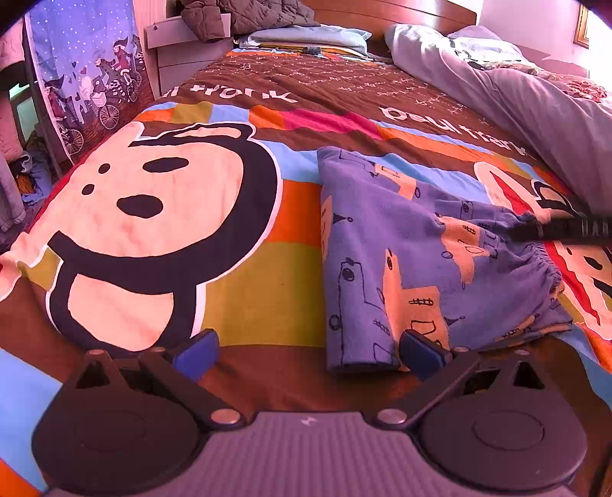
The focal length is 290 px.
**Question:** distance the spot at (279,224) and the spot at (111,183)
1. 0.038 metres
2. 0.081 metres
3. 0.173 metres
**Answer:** 3

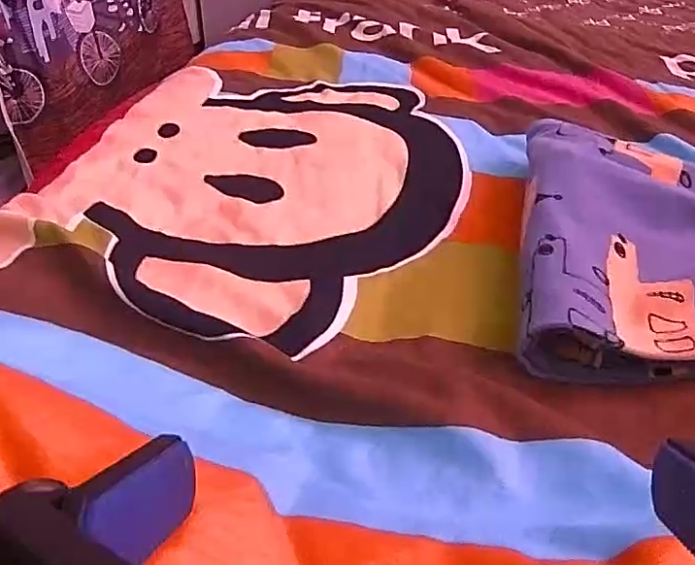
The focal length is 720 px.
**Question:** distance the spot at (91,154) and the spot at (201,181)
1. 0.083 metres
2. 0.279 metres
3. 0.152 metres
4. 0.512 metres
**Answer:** 1

